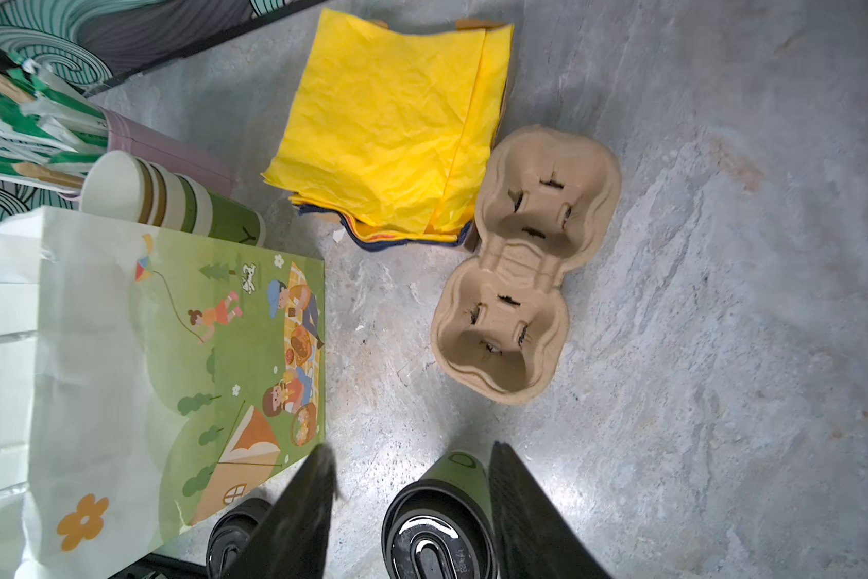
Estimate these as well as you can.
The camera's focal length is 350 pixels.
What's the lateral misalignment of the brown pulp cup carrier at <551, 186> relative to the jaws?

13.3 centimeters right.

What forward advance puts the fingertips level with the brown pulp cup carrier at <551, 186>?

25.6 centimeters.

